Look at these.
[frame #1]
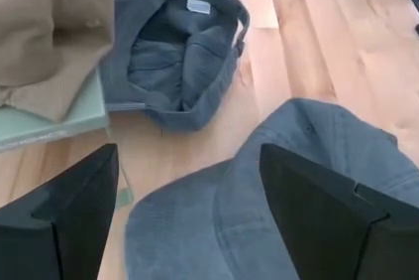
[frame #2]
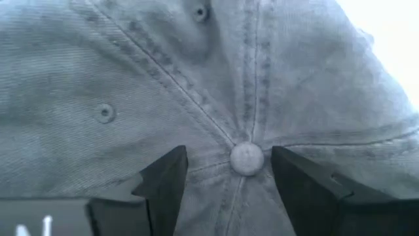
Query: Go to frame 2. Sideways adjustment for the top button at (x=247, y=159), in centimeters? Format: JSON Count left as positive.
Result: {"left_cm": -0.8}
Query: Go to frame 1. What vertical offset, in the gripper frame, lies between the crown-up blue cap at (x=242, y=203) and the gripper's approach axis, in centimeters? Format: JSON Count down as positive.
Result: {"down_cm": 10.2}
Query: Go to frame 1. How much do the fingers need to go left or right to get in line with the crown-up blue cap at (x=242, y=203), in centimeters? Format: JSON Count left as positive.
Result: {"left_cm": -5.1}
